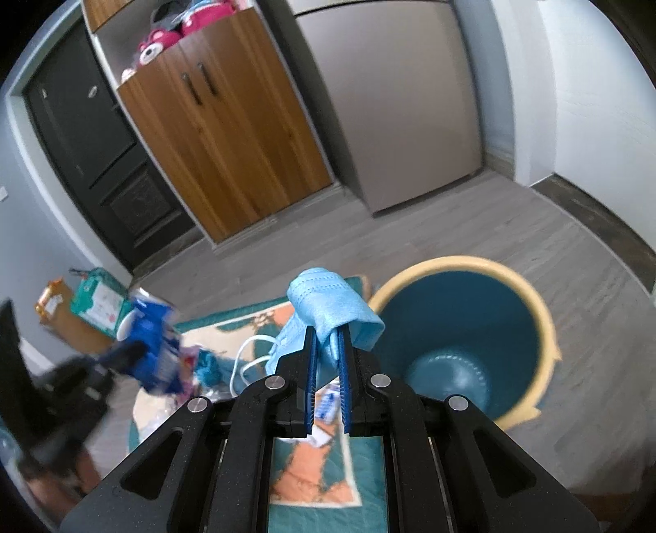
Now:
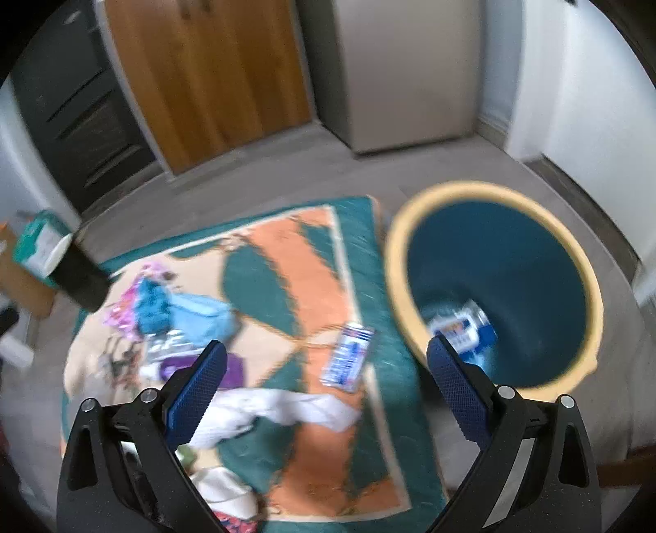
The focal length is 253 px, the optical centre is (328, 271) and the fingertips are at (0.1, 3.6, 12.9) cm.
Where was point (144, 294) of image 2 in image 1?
[200, 360]
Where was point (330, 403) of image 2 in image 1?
[314, 430]
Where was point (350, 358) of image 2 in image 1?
[329, 403]
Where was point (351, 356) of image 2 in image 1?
[329, 401]
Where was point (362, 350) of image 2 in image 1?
[336, 398]
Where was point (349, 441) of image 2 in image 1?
[324, 455]
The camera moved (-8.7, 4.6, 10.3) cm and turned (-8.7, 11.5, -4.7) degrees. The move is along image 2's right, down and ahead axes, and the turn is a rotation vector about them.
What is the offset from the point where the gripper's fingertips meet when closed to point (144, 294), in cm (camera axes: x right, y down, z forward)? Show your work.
In image 1: (200, 360)
Lens distortion: too large to triangulate
Depth by eye: about 22.8 cm
Right of the camera: about -20.7 cm
Down from the camera: about 2.6 cm
From the fingertips = (right, down, depth) - fingertips = (-20.7, 2.6, 22.8) - (0.1, 3.6, 12.9) = (-20.8, -1.0, 9.9) cm
Would the fingertips close on that exact spot? no
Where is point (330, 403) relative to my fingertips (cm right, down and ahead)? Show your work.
In image 1: (314, 430)
Lens distortion: too large to triangulate
Depth by eye: about 16.7 cm
Right of the camera: about 0.1 cm
Down from the camera: about 9.7 cm
From the fingertips = (right, down, depth) - fingertips = (0.1, 9.7, 16.7) - (0.1, 3.6, 12.9) = (0.0, 6.1, 3.8) cm
Would the fingertips close on that exact spot? no
